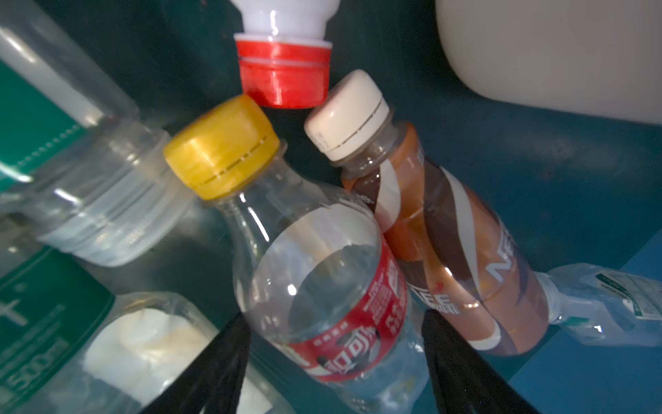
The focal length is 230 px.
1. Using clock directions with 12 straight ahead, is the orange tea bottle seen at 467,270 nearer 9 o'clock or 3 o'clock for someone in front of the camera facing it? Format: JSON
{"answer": "9 o'clock"}
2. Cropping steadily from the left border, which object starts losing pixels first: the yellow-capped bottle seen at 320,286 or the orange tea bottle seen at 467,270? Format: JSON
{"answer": "the yellow-capped bottle"}
